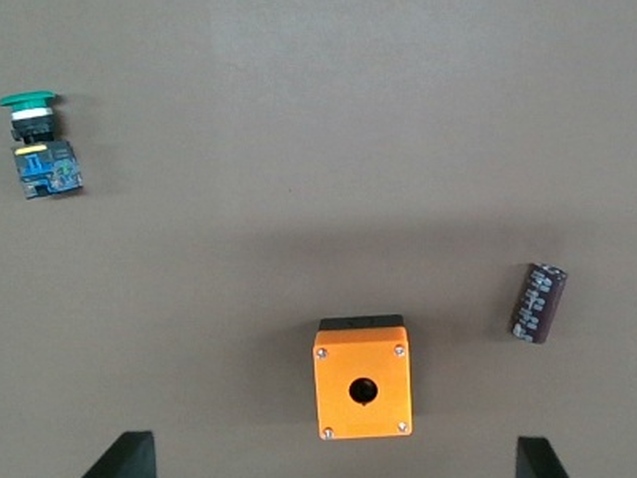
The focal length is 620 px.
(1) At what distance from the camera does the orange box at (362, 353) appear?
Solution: 468 mm.
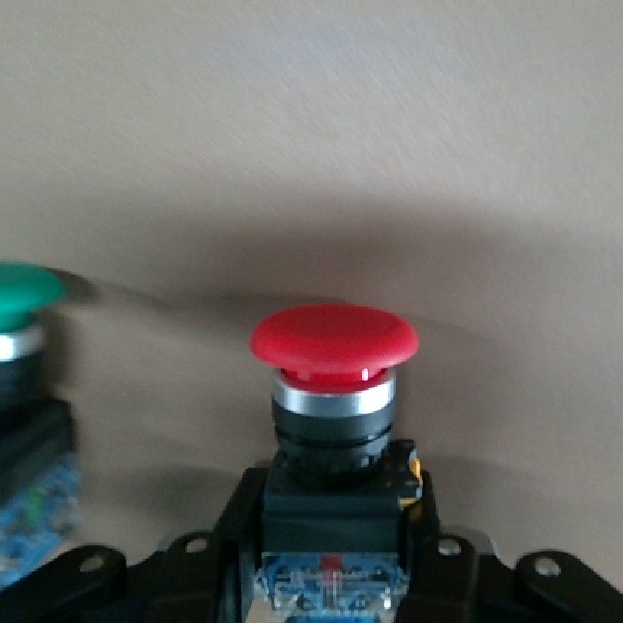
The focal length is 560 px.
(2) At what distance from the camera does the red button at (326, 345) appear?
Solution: 121 mm.
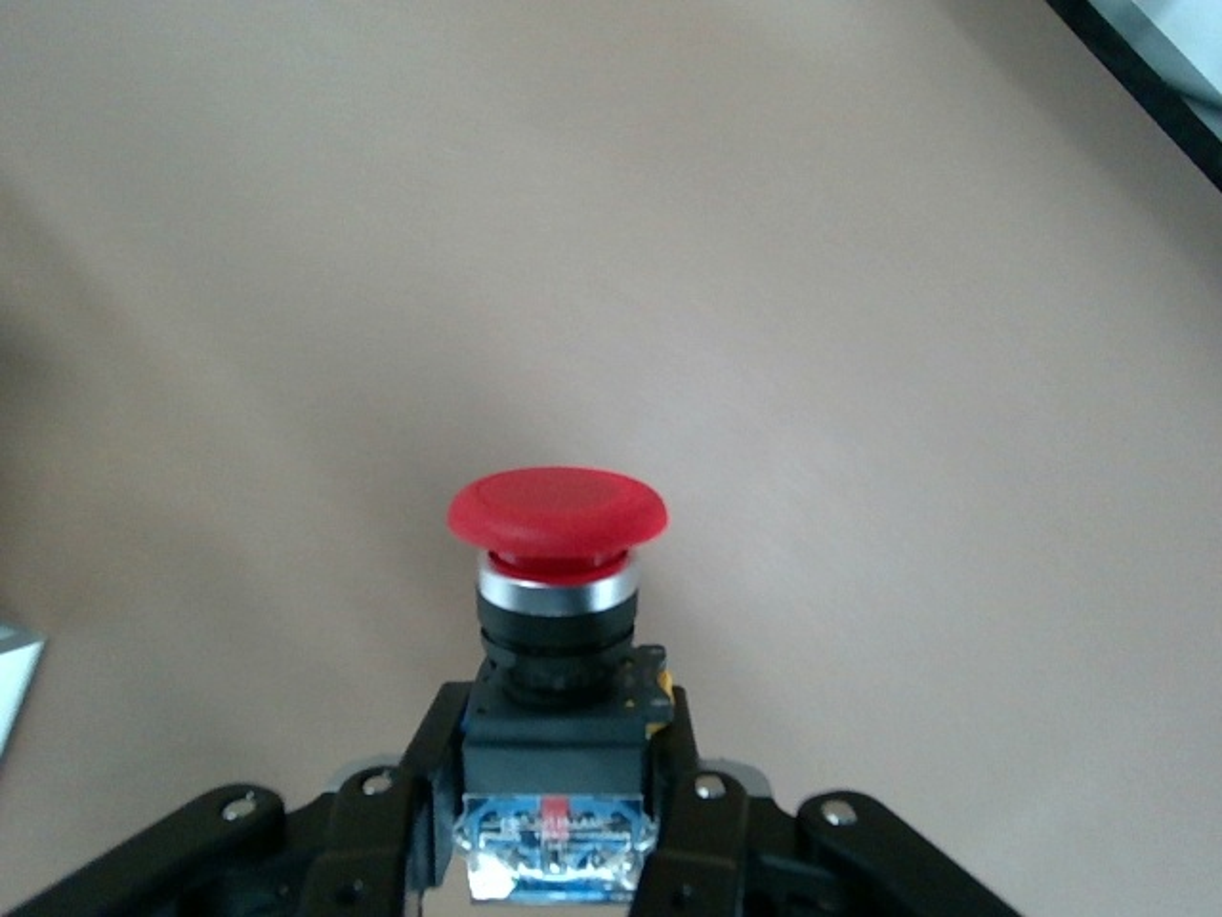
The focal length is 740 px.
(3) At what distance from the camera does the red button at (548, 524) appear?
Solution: 123 mm.
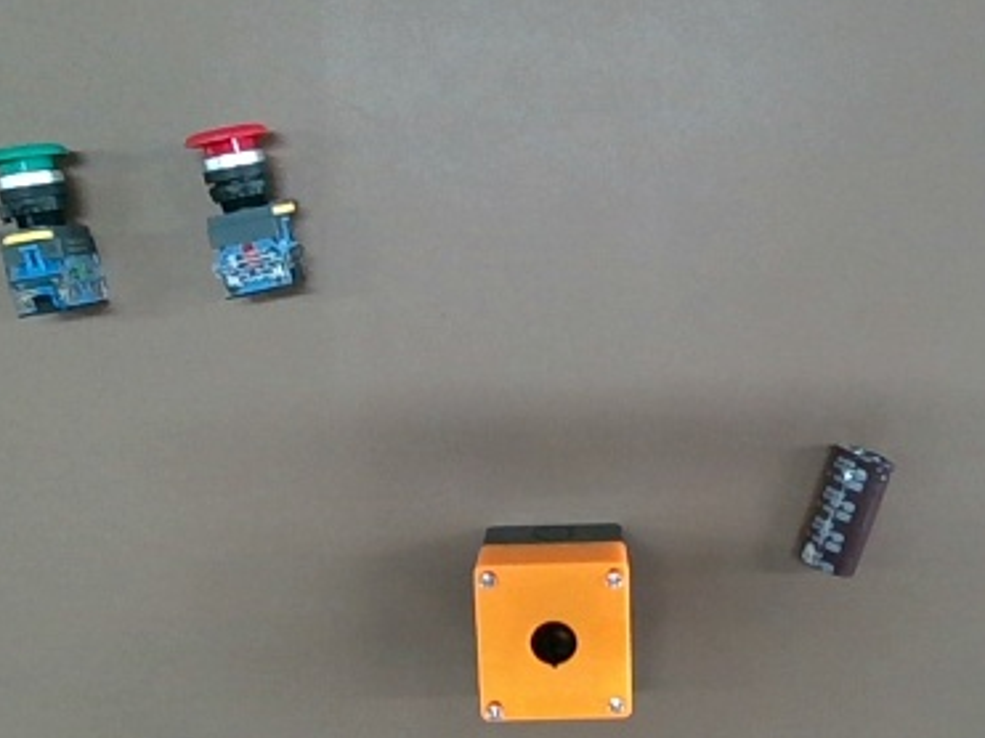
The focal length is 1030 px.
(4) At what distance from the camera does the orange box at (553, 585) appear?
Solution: 481 mm.
